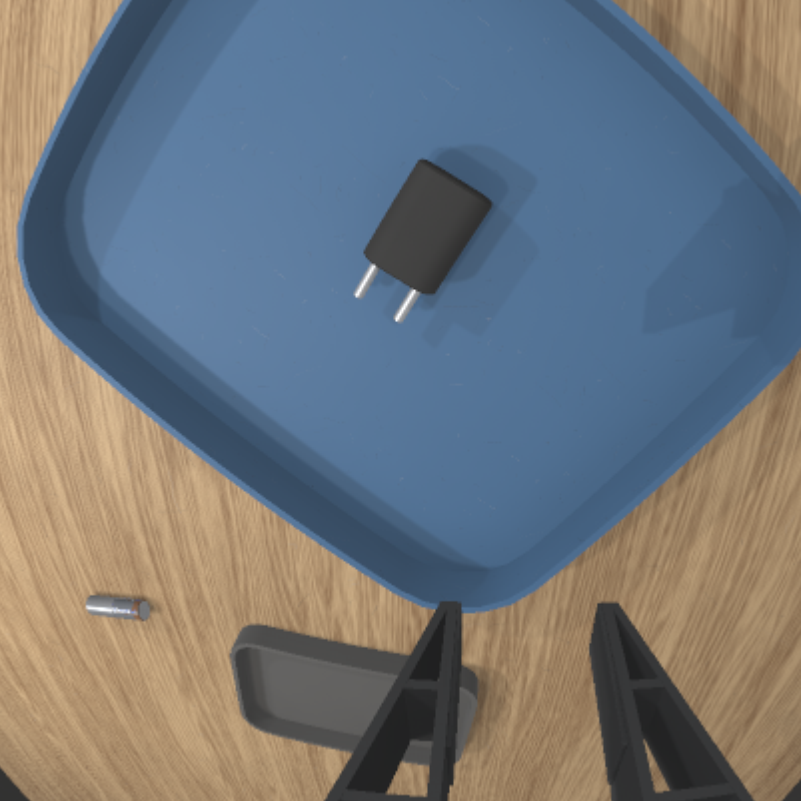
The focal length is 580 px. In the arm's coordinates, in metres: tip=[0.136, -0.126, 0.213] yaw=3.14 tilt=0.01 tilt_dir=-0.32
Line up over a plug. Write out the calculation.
Plug: pixel (424, 232)
Going straight down, the gripper lands at: (517, 393)
Gap right in the picture ~ -0.037 m
Gap up in the picture ~ 0.073 m
Picture right, in the arm's axes = (cos(yaw), sin(yaw)) = (cos(3.14), sin(3.14)) = (-1.000, 0.002)
Picture up, in the arm's axes = (-sin(yaw), cos(yaw)) = (-0.002, -1.000)
Move = gap right * picture right + gap up * picture up = -0.037 * (-1.000, 0.002) + 0.073 * (-0.002, -1.000) = (0.037, -0.073) m
New position = tip + move = (0.136, -0.126) + (0.037, -0.073) = (0.173, -0.199) m
Distance to move = sqrt(0.037**2 + (-0.073)**2) = 0.082 m
Already lined up (within 0.02 m)? 0.082 >= 0.02, so no
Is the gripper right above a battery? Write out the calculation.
Battery: pixel (118, 608)
Going straight down, the gripper lands at: (517, 393)
Gap right in the picture ~ -0.256 m
Gap up in the picture ~ -0.157 m
Picture right, in the arm's axes = (cos(yaw), sin(yaw)) = (cos(3.14), sin(3.14)) = (-1.000, 0.002)
Picture up, in the arm's axes = (-sin(yaw), cos(yaw)) = (-0.002, -1.000)
Move = gap right * picture right + gap up * picture up = -0.256 * (-1.000, 0.002) + (-0.157) * (-0.002, -1.000) = (0.256, 0.156) m
New position = tip + move = (0.136, -0.126) + (0.256, 0.156) = (0.392, 0.030) m
Distance to move = sqrt(0.256**2 + 0.156**2) = 0.300 m
Lined up (within 0.02 m)? 0.300 >= 0.02, so no
